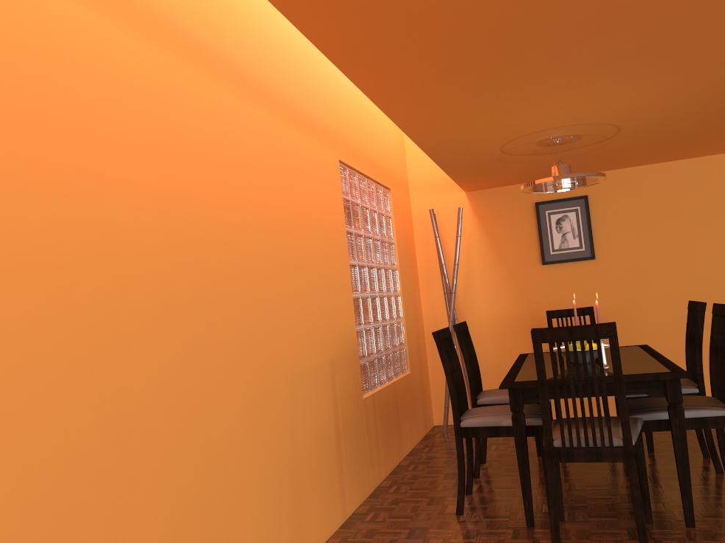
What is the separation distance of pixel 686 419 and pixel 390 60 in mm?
1794

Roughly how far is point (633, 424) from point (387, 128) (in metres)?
2.80

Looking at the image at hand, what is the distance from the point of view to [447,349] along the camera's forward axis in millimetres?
3037

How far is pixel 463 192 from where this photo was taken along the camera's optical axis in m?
4.90

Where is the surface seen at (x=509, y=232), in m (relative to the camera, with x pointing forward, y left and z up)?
(4.79, -1.08, 0.29)

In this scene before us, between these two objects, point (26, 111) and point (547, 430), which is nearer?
point (26, 111)

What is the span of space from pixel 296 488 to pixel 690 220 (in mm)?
3376

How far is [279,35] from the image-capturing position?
2815 millimetres

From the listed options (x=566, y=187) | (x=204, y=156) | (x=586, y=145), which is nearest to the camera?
(x=204, y=156)

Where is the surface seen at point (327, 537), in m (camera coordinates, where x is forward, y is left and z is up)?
(2.68, 0.14, -1.09)

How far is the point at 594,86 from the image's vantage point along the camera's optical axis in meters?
2.61

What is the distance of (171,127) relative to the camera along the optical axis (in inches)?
75.4

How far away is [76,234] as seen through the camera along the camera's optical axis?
148cm

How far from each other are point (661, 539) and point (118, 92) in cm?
231

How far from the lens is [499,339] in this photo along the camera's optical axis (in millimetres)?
4793

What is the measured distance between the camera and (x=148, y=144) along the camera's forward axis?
1791mm

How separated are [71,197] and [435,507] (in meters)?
2.17

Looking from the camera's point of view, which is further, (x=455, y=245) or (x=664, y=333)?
(x=455, y=245)

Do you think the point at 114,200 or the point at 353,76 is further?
the point at 353,76

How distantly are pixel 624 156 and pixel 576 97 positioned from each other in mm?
1578

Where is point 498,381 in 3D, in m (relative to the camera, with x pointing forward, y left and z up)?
(4.79, -1.00, -0.80)

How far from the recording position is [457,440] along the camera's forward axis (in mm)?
2845

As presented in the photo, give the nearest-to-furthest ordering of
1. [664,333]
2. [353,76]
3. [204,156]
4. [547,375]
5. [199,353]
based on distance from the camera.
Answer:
[199,353] < [204,156] < [353,76] < [547,375] < [664,333]
